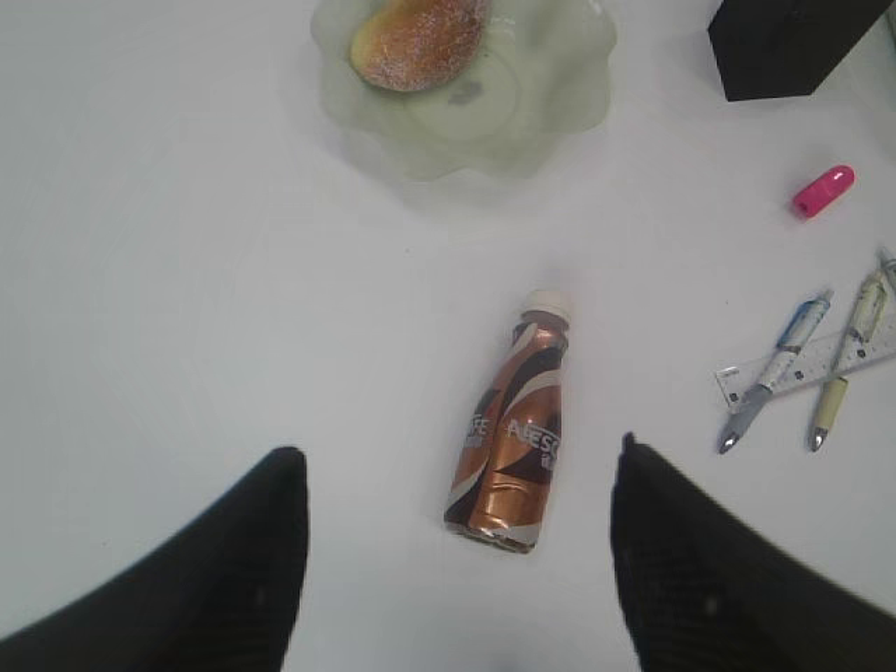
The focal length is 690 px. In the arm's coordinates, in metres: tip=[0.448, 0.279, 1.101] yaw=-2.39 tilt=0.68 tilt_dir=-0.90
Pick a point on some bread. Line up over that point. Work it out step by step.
Bread: at (415, 45)
Where the gripper would land: (419, 525)
Error right in the image ≈ -0.012 m
Error up in the image ≈ 0.323 m
Image right, in the arm's axes = (cos(yaw), sin(yaw)) = (cos(-2.39), sin(-2.39)) = (-0.731, -0.683)
Image up, in the arm's axes = (-sin(yaw), cos(yaw)) = (0.683, -0.731)
Move = error right × image right + error up × image up = -0.012 × (-0.731, -0.683) + 0.323 × (0.683, -0.731) = (0.229, -0.228) m
Goal = tip + move = (0.448, 0.279) + (0.229, -0.228) = (0.677, 0.051) m
Distance to move = √(0.229² + (-0.228)²) = 0.323 m
Lined up before the move (within 0.02 m)? 0.323 ≥ 0.02, so no
